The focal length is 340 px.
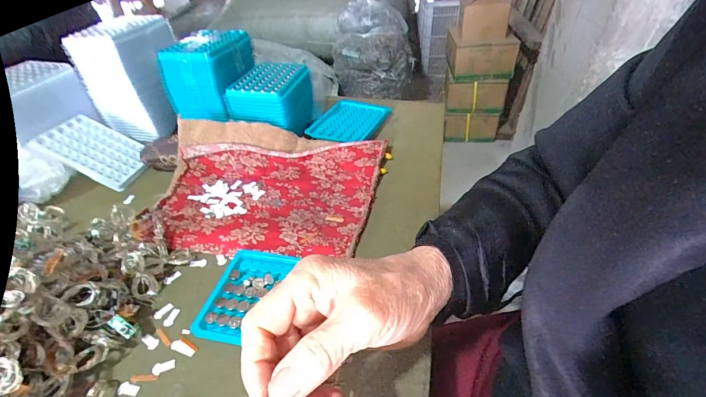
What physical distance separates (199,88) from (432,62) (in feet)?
7.85

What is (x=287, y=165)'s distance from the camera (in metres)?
0.49

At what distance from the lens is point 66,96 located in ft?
1.67

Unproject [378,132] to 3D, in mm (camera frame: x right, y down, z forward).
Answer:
(40, -107, 543)

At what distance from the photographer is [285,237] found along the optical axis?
37.6cm

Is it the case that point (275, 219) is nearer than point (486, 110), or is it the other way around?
point (275, 219)

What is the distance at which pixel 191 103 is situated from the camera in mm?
520

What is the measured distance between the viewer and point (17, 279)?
0.25 metres

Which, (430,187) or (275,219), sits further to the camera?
(430,187)

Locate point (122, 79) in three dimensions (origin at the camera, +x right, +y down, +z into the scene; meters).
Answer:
(-0.343, -0.177, 0.502)

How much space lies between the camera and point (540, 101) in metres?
1.40

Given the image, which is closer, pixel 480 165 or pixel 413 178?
pixel 413 178

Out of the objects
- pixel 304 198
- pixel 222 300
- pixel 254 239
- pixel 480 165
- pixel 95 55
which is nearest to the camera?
pixel 222 300

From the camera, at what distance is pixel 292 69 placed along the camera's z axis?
53.5cm

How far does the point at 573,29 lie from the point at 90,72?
135.5 cm

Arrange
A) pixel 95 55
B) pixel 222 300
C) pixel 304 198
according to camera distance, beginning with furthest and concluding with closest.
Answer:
pixel 95 55 > pixel 304 198 > pixel 222 300

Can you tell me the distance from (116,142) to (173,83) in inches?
4.92

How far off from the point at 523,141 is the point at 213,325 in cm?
159.9

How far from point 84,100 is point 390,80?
4.770ft

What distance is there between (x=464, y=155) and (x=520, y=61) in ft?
1.81

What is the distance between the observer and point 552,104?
1247 millimetres

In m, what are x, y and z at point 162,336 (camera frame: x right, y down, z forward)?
(-0.171, 0.123, 0.303)

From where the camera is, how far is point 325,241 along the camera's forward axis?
1.201 ft
